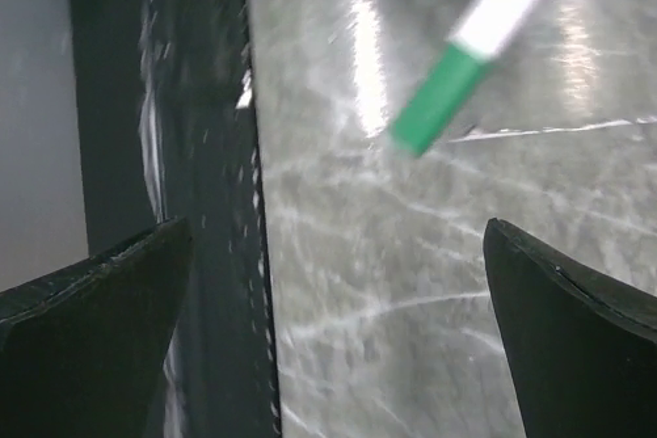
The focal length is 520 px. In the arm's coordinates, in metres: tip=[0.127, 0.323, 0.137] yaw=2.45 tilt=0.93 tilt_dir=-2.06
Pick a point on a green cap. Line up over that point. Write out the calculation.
Green cap: at (438, 97)
Spot straight below the gripper: (407, 209)
Gap right in the image ≈ 0.031 m
Gap up in the image ≈ 0.035 m
Image right, in the arm's axes = (cos(yaw), sin(yaw)) = (cos(2.45), sin(2.45)) = (-0.770, 0.638)
Image up, in the arm's axes = (-sin(yaw), cos(yaw)) = (-0.638, -0.770)
Move = gap right * image right + gap up * image up = 0.031 * (-0.770, 0.638) + 0.035 * (-0.638, -0.770) = (-0.046, -0.007) m
Goal = tip + move = (0.127, 0.323) + (-0.046, -0.007) = (0.081, 0.316) m
Distance to move = sqrt((-0.046)^2 + (-0.007)^2) = 0.047 m
Lined up to begin with (within 0.02 m)? 0.047 >= 0.02, so no
